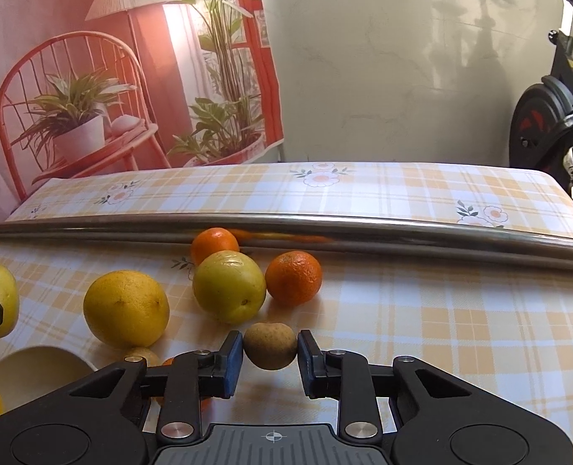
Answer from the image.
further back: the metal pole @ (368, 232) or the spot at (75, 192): the spot at (75, 192)
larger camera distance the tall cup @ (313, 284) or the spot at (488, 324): not found
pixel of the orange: (294, 277)
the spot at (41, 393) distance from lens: 6.1 in
